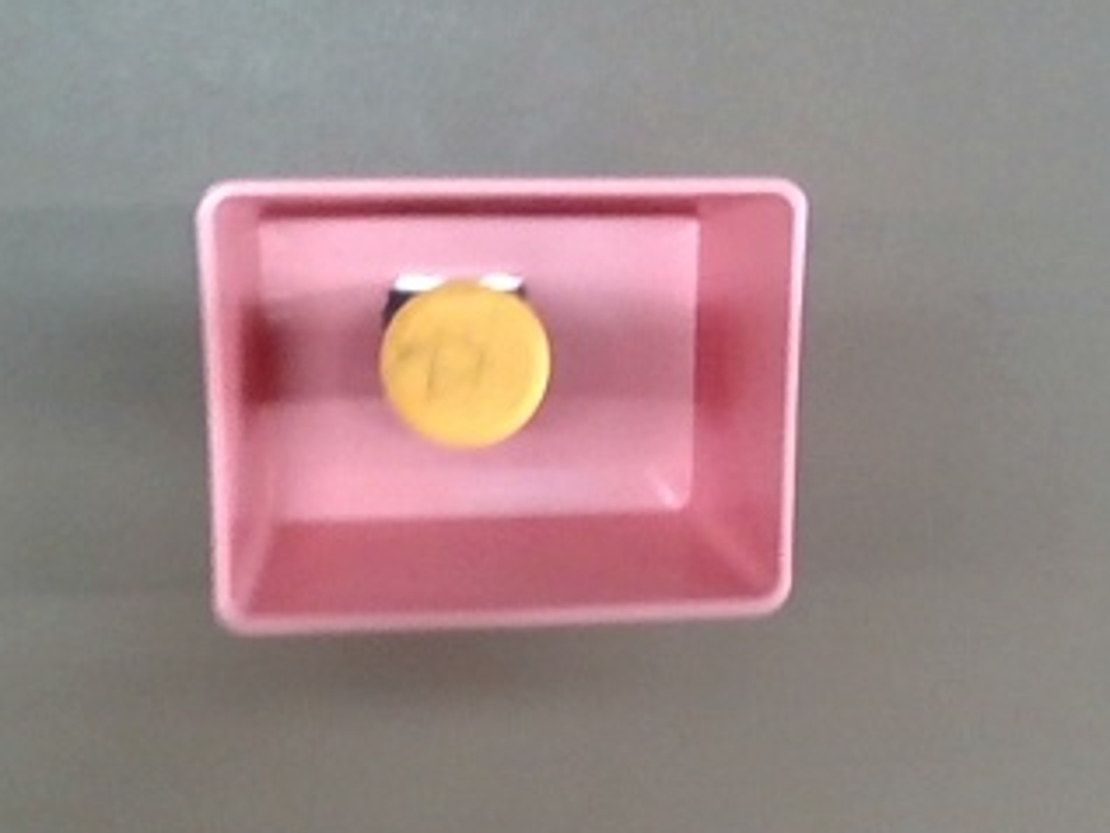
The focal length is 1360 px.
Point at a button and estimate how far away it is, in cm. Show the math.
Location: (467, 372)
Edges: (379, 364), (551, 364)
Span in pixels = 551 − 379 = 172 px
Physical span ≈ 3.9 cm
Depth = focal length × physical span / span in pixels = 1360 × 3.9 / 172 = 30.8 cm
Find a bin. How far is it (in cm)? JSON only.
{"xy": [495, 197], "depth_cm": 33.8}
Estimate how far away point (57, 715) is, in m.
0.405
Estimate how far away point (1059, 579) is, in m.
0.431
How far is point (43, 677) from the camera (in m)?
0.402
